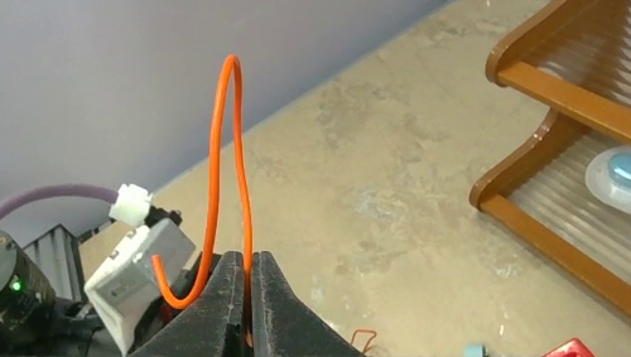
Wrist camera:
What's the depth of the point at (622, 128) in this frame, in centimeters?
Approximately 38.7 cm.
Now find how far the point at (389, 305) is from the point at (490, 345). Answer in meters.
Approximately 0.096 m.
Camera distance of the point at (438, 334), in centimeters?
Approximately 50.1 cm.
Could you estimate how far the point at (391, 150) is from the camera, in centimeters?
Approximately 66.2 cm.
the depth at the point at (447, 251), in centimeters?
Approximately 55.3 cm.
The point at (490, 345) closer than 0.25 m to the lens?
No.
